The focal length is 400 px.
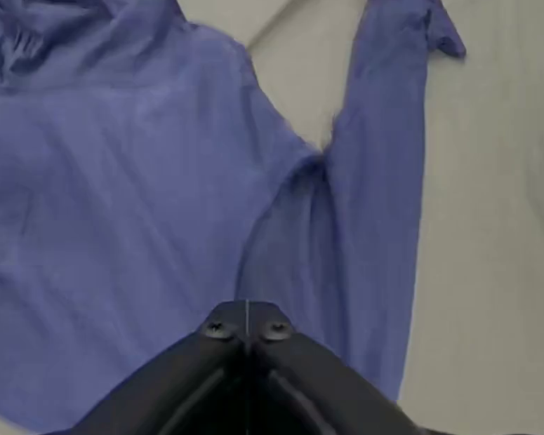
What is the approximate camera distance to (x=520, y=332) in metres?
0.23

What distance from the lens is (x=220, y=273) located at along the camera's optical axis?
0.717 feet

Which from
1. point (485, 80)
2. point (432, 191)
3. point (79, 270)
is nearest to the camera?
point (79, 270)

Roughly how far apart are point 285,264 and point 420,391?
0.11 meters

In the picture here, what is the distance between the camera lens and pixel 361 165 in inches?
9.81

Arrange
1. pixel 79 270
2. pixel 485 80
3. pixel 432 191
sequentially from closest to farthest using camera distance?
pixel 79 270 → pixel 432 191 → pixel 485 80

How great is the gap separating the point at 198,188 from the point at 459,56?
256 mm

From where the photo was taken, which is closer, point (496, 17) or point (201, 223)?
point (201, 223)

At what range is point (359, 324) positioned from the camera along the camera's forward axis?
0.22 meters

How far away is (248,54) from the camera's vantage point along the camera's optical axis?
279 millimetres

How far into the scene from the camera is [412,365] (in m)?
0.21

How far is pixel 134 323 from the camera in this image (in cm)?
20.3

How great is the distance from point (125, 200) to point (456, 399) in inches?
8.93

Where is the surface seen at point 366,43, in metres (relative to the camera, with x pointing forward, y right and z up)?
(0.299, 0.079, 0.139)

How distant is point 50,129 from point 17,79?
0.06m

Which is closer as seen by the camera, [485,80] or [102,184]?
[102,184]

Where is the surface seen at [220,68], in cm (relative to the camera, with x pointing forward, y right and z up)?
(26.4, -3.6, 10.4)

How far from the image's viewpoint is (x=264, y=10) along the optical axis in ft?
0.99

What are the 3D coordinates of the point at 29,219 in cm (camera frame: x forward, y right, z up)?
(21.4, -14.6, -0.7)

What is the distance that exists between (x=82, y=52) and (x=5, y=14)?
0.339ft

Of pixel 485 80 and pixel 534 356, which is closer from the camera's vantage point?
pixel 534 356

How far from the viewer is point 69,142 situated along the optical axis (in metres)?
0.23

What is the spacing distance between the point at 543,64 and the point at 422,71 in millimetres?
162
